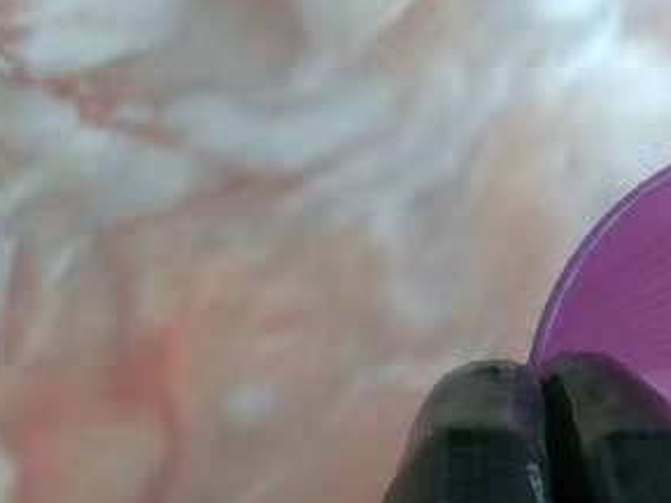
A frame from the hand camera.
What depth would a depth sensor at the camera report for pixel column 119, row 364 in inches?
The camera is 9.7 inches from pixel column 119, row 364.
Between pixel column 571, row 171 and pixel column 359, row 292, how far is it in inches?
2.6 inches
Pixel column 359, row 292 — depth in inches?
Looks like 9.6 inches.
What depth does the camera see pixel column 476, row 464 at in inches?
2.7 inches.
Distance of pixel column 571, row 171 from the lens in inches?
Maybe 9.9 inches.
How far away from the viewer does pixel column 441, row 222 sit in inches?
Estimated at 9.9 inches.
